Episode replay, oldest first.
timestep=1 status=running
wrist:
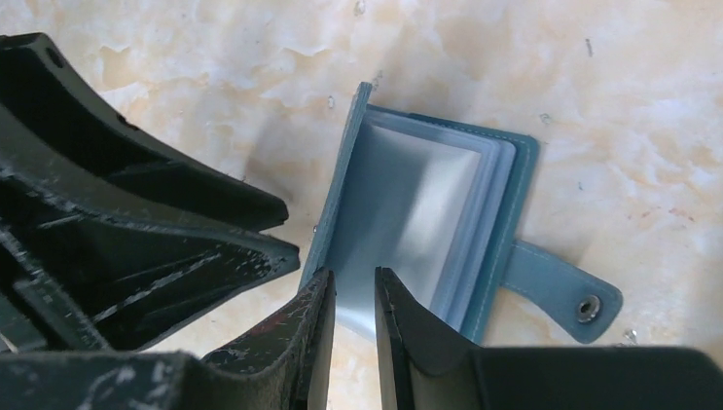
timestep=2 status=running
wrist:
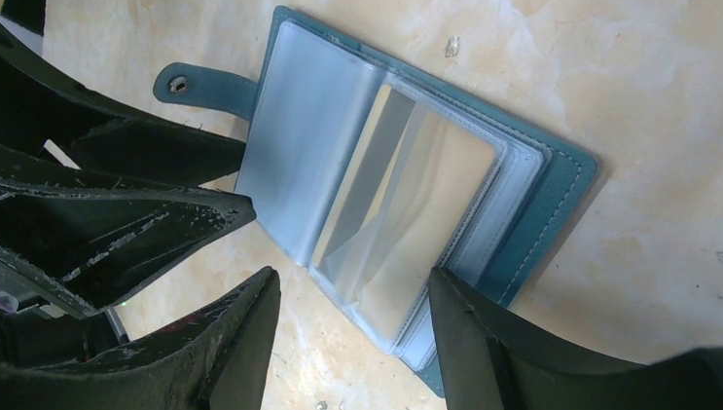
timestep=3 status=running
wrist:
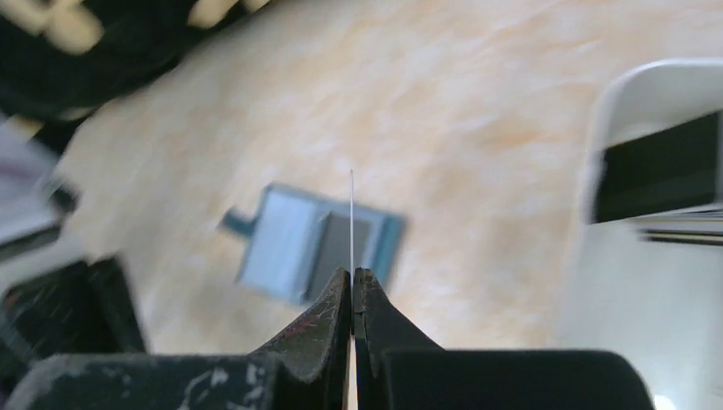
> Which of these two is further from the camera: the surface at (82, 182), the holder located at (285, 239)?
the surface at (82, 182)
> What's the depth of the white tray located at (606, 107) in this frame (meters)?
0.234m
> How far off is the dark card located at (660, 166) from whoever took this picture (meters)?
0.240m
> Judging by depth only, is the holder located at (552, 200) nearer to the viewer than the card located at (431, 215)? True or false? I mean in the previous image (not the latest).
true
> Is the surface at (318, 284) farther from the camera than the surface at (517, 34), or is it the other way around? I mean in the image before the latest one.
the surface at (318, 284)
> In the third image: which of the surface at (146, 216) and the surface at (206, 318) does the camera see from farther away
the surface at (146, 216)
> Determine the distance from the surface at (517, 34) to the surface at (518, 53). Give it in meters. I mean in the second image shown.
0.006m
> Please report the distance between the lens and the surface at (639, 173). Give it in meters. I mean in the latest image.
0.250m
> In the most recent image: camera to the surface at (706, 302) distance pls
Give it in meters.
0.254m
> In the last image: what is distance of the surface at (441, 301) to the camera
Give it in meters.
0.333m
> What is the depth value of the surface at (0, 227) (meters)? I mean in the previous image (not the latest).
0.150m
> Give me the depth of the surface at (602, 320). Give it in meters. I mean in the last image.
0.278m
